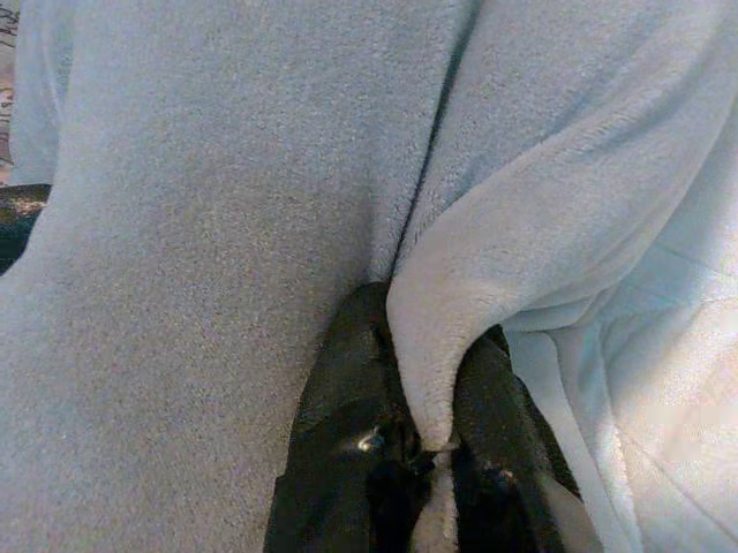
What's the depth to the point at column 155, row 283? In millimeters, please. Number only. 75
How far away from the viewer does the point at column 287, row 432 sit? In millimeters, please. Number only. 79
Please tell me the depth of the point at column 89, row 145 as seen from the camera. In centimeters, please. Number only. 7.7
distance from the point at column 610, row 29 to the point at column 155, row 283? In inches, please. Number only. 3.3
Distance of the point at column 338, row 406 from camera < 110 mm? Yes.
